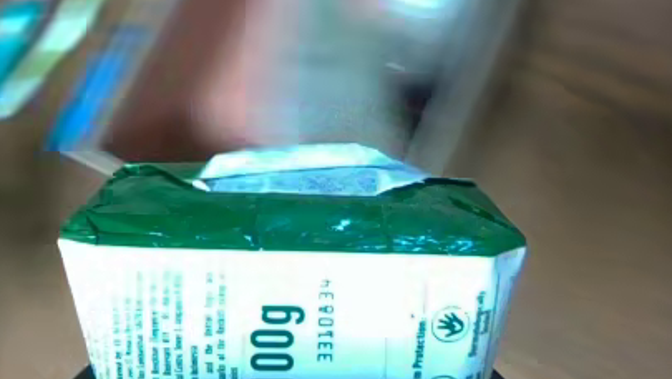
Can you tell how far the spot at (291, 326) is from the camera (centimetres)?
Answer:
6.1
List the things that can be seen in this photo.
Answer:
A green and white package, blurry background items, a brown surface
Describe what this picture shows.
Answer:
A green and white printed package with a raised flap is seen close up, in front of blurred objects and a brown surface.
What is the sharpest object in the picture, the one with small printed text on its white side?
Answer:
A product package
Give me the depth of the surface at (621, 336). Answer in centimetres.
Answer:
30.7
